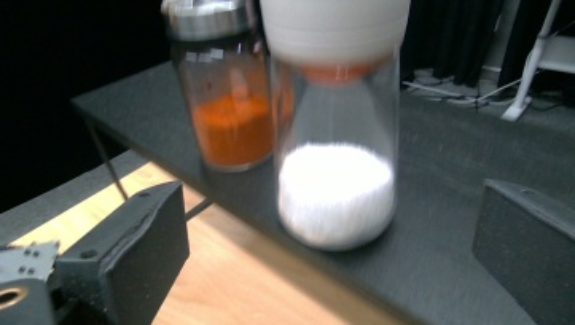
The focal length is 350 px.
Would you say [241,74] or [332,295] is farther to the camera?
[332,295]

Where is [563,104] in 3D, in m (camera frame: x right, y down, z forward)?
(1.816, -0.384, 2.216)

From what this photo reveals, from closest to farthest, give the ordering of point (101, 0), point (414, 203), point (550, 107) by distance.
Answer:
1. point (414, 203)
2. point (101, 0)
3. point (550, 107)

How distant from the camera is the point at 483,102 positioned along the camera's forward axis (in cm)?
229.5

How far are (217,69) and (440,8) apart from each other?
8.406 feet

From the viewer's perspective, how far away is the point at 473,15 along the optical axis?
222.6 centimetres

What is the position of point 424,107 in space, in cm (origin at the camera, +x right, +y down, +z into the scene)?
(14.4, -5.7, 35.9)

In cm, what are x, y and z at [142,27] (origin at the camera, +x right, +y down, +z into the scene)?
(-69.4, -64.6, 169.8)

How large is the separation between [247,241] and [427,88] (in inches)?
94.85

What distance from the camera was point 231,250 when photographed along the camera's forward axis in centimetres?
41.6

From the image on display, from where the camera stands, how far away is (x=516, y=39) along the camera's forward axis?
2.146m

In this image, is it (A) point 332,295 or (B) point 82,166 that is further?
(B) point 82,166

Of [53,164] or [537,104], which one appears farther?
[537,104]

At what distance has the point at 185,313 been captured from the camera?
35.7 centimetres

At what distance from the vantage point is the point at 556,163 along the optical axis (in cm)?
27.4

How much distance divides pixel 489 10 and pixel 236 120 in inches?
99.08

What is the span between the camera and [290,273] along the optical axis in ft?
1.265

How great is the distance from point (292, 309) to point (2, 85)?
1.605 metres

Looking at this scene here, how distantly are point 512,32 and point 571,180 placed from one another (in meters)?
2.407

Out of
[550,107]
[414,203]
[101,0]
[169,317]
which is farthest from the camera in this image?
[550,107]

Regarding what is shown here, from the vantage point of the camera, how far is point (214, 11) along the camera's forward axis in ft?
0.817

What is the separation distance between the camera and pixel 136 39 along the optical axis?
1.696m

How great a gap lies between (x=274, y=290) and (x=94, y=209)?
303mm
